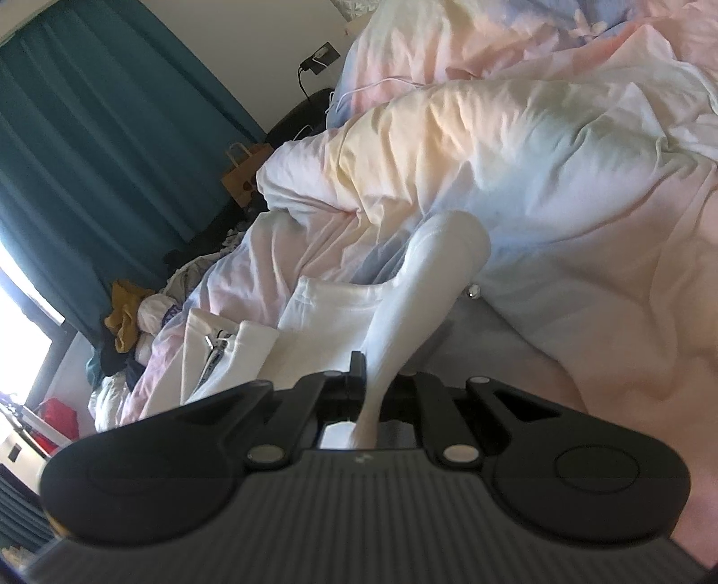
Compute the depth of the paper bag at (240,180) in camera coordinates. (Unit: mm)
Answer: 1363 millimetres
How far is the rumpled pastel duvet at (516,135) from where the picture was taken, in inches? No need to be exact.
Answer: 9 inches
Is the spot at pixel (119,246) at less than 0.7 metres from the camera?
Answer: no
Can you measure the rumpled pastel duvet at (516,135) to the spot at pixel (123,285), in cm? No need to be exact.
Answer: 137 centimetres
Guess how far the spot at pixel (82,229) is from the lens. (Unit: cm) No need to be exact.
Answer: 107 centimetres
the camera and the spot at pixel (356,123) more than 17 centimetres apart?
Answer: yes
